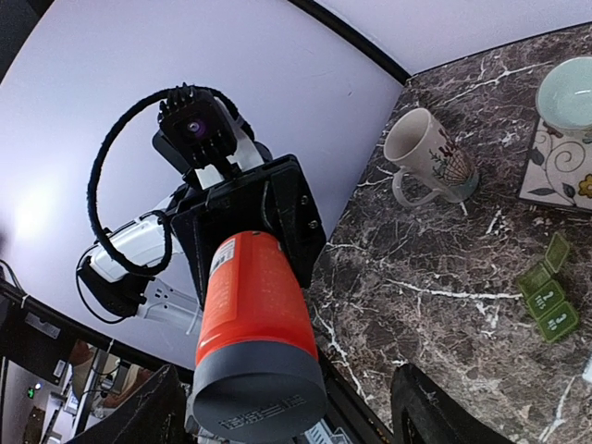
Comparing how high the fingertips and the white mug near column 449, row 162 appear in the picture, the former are lower.
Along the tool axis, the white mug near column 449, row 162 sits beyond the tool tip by 33 cm.
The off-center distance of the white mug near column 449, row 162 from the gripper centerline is 22 cm right.
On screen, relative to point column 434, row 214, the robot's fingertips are lower.
